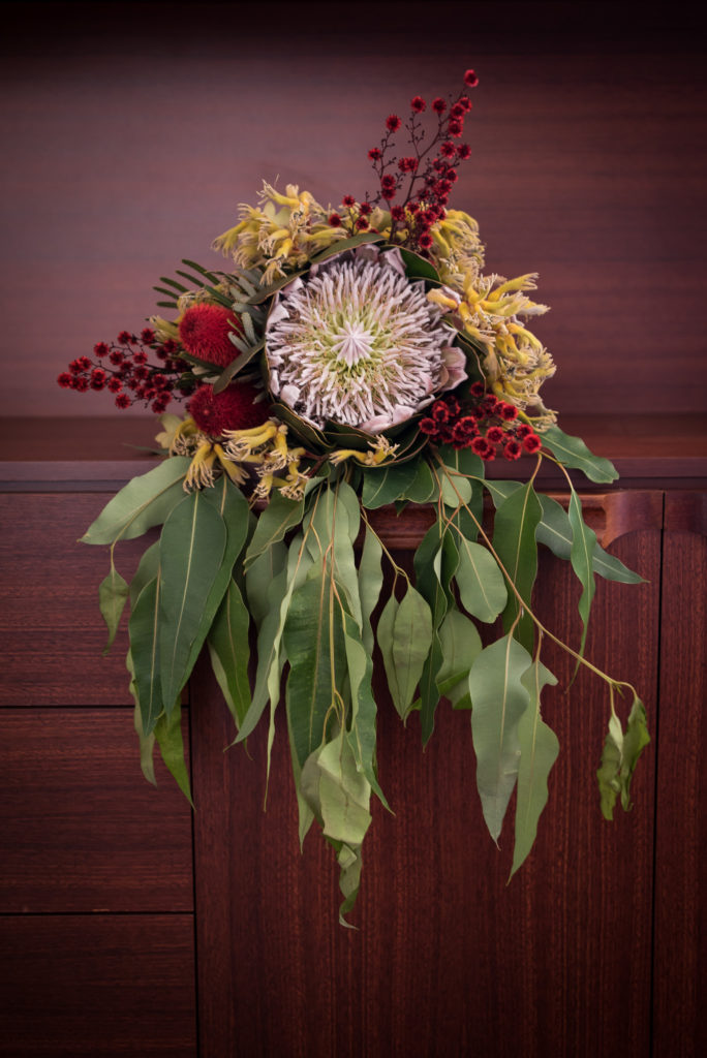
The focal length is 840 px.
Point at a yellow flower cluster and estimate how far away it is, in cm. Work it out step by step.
Location: (278, 231)
Opposite edges: (214, 249), (327, 217)
Size in pixels = √((327 - 214)² + (249 - 217)²) = 117 px
Real size ≈ 9.0 cm
Depth = focal length · real size / size in pixels = 840 · 9.0 / 117 = 64.6 cm
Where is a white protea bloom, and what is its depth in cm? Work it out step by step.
Location: (359, 344)
Opposite edges: (266, 327), (465, 361)
Size in pixels = √((465 - 266)² + (361 - 327)²) = 202 px
Real size ≈ 15.0 cm
Depth = focal length · real size / size in pixels = 840 · 15.0 / 202 = 62.4 cm
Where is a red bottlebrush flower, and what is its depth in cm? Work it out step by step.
Location: (226, 408)
Opposite edges: (187, 410), (269, 406)
Size in pixels = √((269 - 187)² + (410 - 406)²) = 82 px
Real size ≈ 6.2 cm
Depth = focal length · real size / size in pixels = 840 · 6.2 / 82 = 63.5 cm
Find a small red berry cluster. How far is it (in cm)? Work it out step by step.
Location: (413, 172)
Opposite edges: (363, 230), (473, 72)
Size in pixels = √((473 - 363)² + (230 - 72)²) = 193 px
Real size ≈ 14.5 cm
Depth = focal length · real size / size in pixels = 840 · 14.5 / 193 = 63.1 cm
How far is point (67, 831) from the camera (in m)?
0.71
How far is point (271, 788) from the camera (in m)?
0.71
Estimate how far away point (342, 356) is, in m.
0.61
